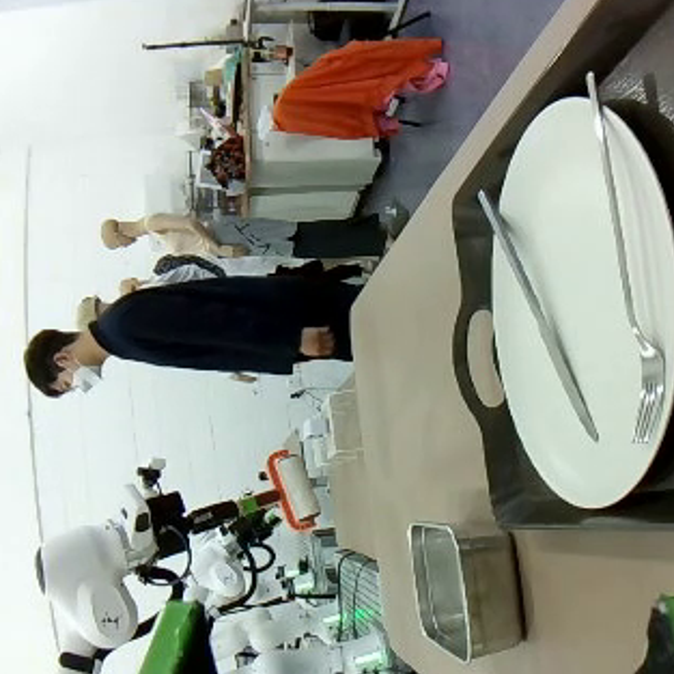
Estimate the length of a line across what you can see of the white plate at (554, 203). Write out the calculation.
True size: about 25.2 cm
Edge pixels: (587, 102), (587, 507)
Size in pixels = 507 - 102 = 405 px
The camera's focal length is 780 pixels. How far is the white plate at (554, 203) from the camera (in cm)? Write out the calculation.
Distance from the camera = focal length * true size / size in pixels = 780 * 25.2 / 405 = 48.5 cm
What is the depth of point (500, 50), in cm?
263.0
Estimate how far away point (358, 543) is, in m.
2.62
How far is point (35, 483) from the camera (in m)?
4.11
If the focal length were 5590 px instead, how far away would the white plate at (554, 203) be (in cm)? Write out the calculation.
Distance from the camera = focal length * true size / size in pixels = 5590 * 25.2 / 405 = 347.8 cm
